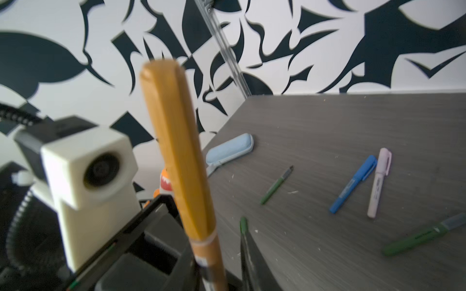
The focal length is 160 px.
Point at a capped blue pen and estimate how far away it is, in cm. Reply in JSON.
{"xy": [353, 183], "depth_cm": 31.6}
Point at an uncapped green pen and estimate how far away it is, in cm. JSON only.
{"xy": [276, 186], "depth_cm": 40.6}
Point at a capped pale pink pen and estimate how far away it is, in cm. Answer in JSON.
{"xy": [379, 181], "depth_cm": 29.4}
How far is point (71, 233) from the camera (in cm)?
8.4
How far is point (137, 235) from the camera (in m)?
0.114
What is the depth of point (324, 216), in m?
0.314
